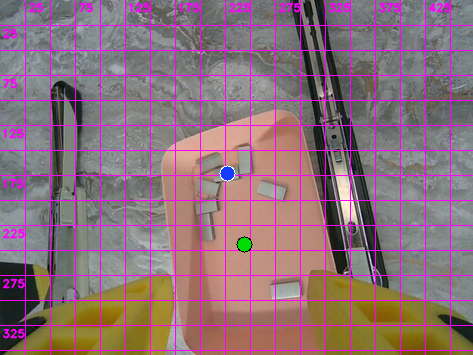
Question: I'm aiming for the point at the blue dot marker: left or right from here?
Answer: Left.

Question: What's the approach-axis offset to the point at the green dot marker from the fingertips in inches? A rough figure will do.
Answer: 6 inches.

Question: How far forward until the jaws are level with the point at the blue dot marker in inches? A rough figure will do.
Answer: 7 inches.

